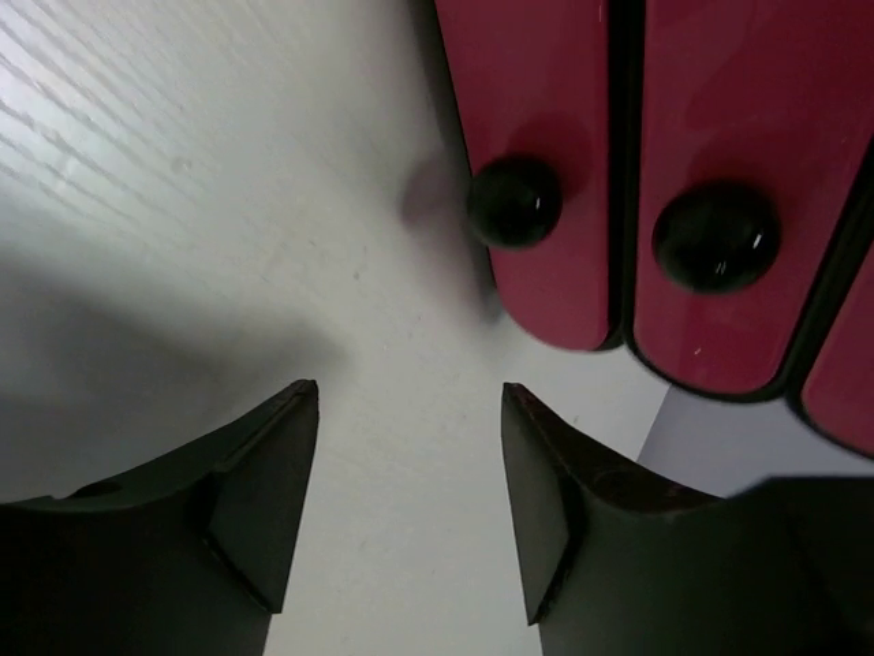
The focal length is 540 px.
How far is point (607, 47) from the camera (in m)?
0.133
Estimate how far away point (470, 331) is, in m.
0.255
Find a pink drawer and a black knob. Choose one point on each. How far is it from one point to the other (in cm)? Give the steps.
Pink drawer: pixel (759, 85), depth: about 11.9 cm
Black knob: pixel (717, 231), depth: about 13.8 cm
Difference across the image: about 2.9 cm
Depth difference = 13.8 - 11.9 = 1.9 cm
Straight-line distance = sqrt(difference across the image^2 + depth difference^2) = sqrt(2.9^2 + 1.9^2) = 3.5 cm
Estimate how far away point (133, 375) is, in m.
0.128
